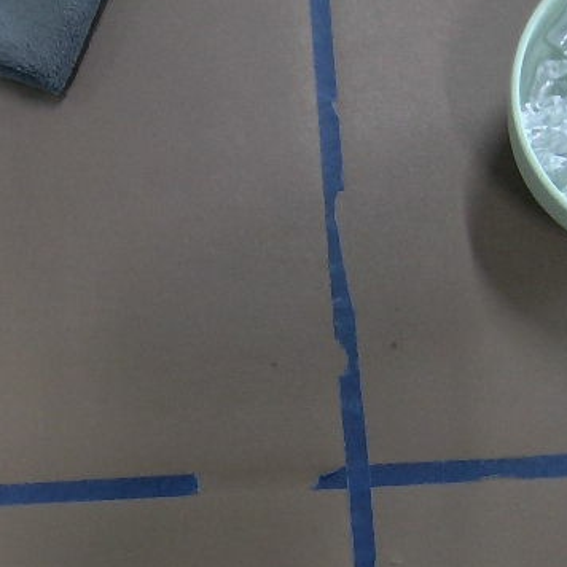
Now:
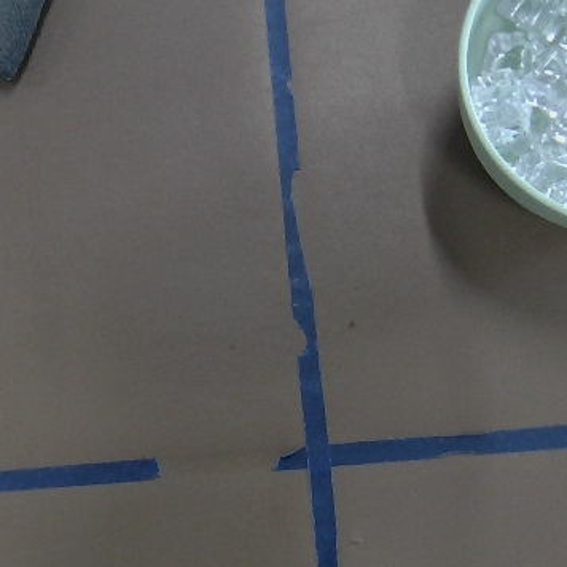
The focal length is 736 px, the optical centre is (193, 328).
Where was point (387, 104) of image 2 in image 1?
[432, 127]
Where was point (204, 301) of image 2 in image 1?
[246, 318]
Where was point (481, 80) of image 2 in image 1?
[529, 106]
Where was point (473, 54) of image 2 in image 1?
[524, 81]
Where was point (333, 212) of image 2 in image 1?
[377, 233]
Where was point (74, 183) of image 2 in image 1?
[118, 198]
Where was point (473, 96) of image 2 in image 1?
[524, 122]
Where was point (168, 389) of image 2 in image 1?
[208, 405]
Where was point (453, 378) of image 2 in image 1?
[494, 401]
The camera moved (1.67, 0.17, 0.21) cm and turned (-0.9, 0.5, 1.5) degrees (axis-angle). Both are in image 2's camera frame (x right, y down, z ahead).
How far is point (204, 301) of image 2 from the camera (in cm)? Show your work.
Same point in image 1: (246, 318)
Lens distortion: small
Corrected for the turn = (246, 318) rotated by (0.9, -0.5, -1.5) degrees = (239, 305)
Shift in x = 239 - 204 = 35 px
Pixels from centre = 239 - 193 = 46 px
Depth = (focal length × move right - pixels from centre × move ahead) / shift = (736 × 1.67 - 46 × 0.21) / 35 = (1229.12 - 9.66) / 35 = 1219.46 / 35 = 34.8 cm
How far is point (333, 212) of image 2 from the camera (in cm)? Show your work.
Same point in image 1: (377, 233)
Lens distortion: small
Corrected for the turn = (377, 233) rotated by (0.9, -0.5, -1.5) degrees = (368, 217)
Shift in x = 368 - 333 = 35 px
Pixels from centre = 368 - 193 = 175 px
Depth = (focal length × move right - pixels from centre × move ahead) / shift = (736 × 1.67 - 175 × 0.21) / 35 = (1229.12 - 36.75) / 35 = 1192.37 / 35 = 34.1 cm
